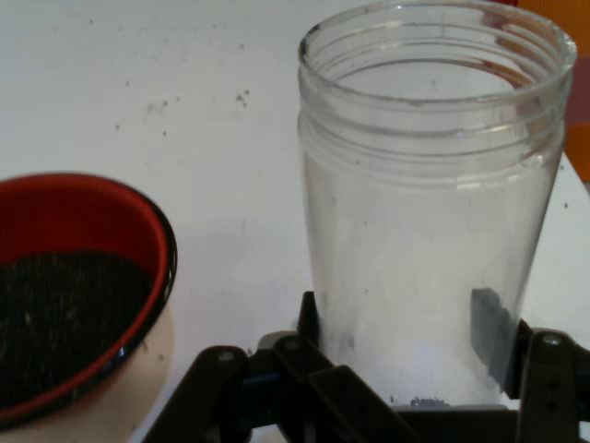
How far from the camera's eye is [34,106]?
480 millimetres

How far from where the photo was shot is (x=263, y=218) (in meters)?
0.367

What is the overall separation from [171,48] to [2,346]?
0.358 metres

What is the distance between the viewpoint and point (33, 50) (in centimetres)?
55.4

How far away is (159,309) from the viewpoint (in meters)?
0.245

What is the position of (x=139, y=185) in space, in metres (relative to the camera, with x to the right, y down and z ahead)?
(-0.110, -0.025, 0.397)

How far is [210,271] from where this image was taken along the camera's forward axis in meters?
0.335

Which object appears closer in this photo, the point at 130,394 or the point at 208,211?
the point at 130,394

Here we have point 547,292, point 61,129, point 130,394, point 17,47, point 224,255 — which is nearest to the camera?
point 130,394

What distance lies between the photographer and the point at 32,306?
284mm

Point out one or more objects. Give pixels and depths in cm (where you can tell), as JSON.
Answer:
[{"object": "jar", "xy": [429, 212]}, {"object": "red bowl", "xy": [64, 286], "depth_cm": 29.4}]

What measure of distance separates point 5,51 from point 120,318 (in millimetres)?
408

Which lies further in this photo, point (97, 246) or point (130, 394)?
point (97, 246)

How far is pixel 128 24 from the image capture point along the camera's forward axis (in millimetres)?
586

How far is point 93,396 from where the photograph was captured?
0.823 feet

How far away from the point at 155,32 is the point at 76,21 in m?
0.098

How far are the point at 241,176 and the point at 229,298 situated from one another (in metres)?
0.109

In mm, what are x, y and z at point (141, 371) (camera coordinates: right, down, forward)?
(-79, 77, 289)
